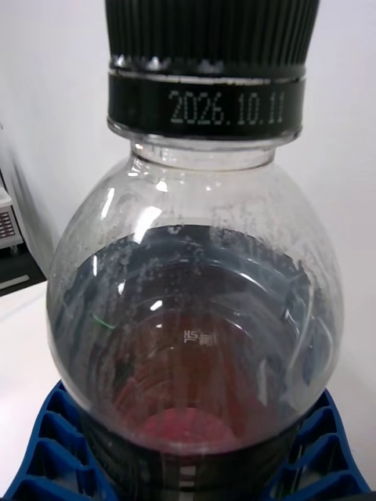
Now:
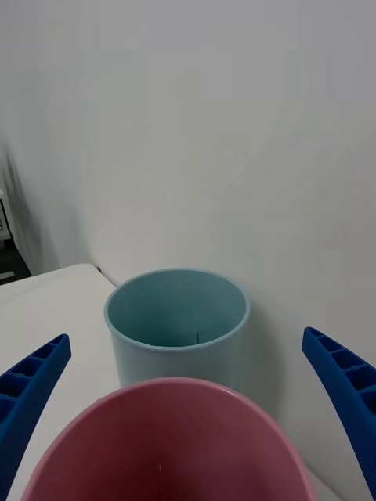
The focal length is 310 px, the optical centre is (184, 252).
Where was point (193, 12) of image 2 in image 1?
out of view
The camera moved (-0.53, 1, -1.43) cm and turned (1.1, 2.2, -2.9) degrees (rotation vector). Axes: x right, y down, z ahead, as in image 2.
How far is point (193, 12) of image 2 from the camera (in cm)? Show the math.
In image 1: out of view, so can't triangulate
Estimated depth ≈ 34.8 cm
